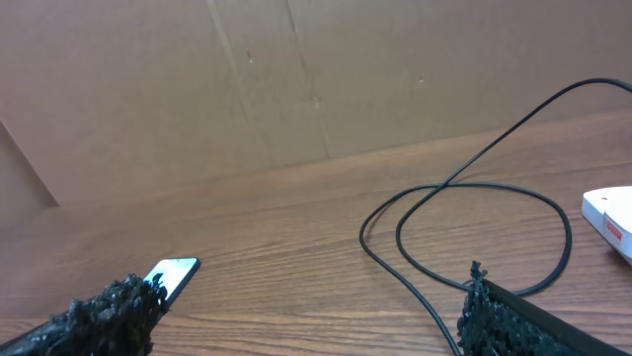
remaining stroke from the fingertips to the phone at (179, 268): 27.9 cm
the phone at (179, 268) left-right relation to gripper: left
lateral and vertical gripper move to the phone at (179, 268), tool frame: left by 18.9 cm, then down by 23.1 cm
